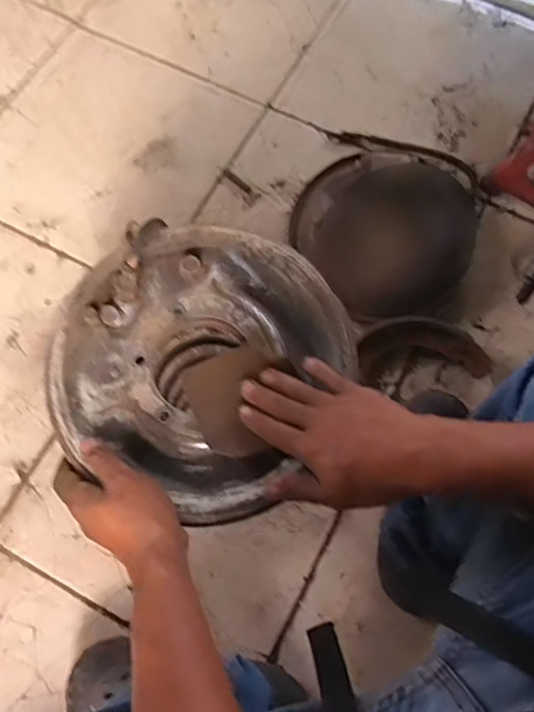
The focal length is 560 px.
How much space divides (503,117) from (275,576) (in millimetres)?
830

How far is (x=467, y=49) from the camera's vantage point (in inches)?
39.75

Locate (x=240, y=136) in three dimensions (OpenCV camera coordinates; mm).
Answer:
(-45, -371, 949)

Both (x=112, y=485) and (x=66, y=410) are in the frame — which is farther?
(x=66, y=410)

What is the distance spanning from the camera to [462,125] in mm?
951

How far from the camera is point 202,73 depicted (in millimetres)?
996

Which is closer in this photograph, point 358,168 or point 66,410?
point 66,410

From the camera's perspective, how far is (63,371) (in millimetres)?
499

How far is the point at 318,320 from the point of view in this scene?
52.6 cm

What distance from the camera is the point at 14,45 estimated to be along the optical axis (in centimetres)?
100.1

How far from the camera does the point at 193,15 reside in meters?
1.033

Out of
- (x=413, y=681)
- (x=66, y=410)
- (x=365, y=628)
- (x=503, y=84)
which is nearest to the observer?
(x=413, y=681)

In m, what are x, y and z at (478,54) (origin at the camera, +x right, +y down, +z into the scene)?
(0.377, -0.539, 1.001)

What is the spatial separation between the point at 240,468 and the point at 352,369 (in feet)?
0.432

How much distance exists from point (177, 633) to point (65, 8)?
1097mm

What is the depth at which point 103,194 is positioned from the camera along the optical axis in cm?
92.0

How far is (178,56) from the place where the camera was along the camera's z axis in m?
1.005

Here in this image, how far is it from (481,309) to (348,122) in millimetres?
396

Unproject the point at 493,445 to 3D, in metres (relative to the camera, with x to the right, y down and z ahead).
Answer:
(0.152, 0.060, 0.377)

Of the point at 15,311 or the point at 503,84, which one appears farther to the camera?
the point at 503,84

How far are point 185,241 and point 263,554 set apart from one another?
433mm

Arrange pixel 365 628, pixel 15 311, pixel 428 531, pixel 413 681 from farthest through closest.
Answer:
1. pixel 15 311
2. pixel 365 628
3. pixel 428 531
4. pixel 413 681

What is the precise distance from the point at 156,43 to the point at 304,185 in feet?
1.301
